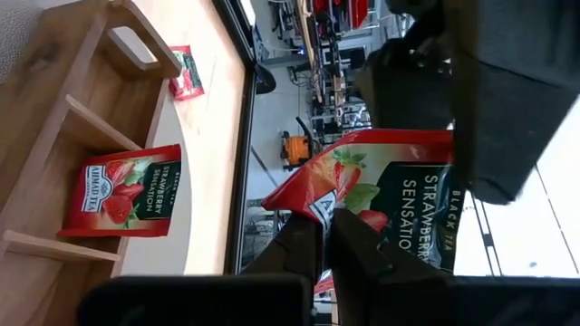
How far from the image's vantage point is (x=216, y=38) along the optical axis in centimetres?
46.8

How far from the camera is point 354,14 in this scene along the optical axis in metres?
4.488

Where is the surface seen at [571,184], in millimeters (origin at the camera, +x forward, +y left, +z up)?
(3071, -2973, -210)

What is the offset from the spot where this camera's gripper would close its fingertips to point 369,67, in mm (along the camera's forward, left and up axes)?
(40, -29, 68)

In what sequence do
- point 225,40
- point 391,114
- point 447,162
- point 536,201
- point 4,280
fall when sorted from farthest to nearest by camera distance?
point 536,201
point 225,40
point 4,280
point 391,114
point 447,162

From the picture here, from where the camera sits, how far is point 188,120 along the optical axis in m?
0.370

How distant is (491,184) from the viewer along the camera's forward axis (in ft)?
0.254

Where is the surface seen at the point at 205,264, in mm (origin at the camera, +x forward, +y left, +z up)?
(386, 114, -133)

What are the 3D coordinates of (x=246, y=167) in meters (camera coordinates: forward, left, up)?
(0.514, 0.080, -0.006)

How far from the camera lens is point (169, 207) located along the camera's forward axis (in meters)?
0.183

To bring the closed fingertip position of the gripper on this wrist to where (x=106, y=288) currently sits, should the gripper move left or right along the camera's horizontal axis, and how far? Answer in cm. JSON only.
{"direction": "left", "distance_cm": 3.3}

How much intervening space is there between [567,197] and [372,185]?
163.54 inches

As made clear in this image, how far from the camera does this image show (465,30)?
0.249ft

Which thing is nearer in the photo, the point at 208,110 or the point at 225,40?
the point at 208,110

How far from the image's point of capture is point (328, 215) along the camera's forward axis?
9.3 cm

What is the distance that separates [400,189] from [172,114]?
0.298 meters

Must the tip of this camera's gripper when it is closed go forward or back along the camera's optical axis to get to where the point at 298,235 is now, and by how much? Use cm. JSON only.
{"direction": "back", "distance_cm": 3.2}

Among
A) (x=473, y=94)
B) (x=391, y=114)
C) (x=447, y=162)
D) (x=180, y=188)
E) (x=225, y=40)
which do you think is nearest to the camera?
(x=473, y=94)

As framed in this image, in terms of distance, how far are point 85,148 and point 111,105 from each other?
4.2cm

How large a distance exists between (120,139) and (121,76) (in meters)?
0.069

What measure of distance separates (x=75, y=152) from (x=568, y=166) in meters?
4.300

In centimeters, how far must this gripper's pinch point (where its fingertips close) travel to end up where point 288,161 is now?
406.3

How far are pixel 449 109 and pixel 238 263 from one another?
389mm

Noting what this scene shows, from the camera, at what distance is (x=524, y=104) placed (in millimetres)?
75

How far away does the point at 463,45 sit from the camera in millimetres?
76

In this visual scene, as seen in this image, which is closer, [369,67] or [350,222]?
[350,222]

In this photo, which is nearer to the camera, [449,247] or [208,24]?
[449,247]
